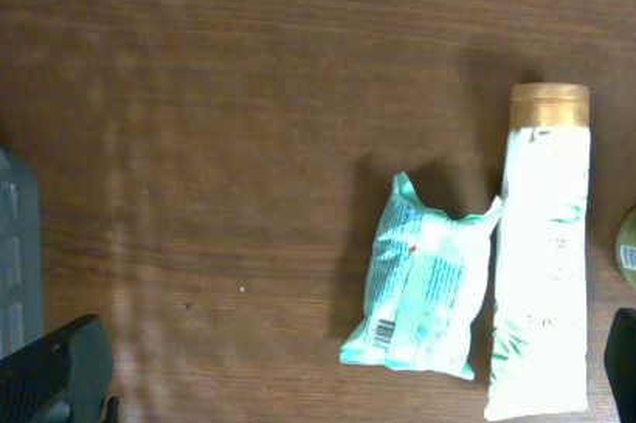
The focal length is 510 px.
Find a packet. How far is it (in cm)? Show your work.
Position in the image: (427, 276)
Edge pixels: (406, 368), (432, 210)
Size in pixels = sqrt((432 - 406)**2 + (368 - 210)**2) = 160 px
Physical size ~ 10.0 cm
Distance from the camera = focal length * physical size / size in pixels = 510 * 10.0 / 160 = 31.9 cm
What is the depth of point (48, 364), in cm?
7.9
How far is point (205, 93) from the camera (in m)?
0.343
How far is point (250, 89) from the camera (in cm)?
34.4
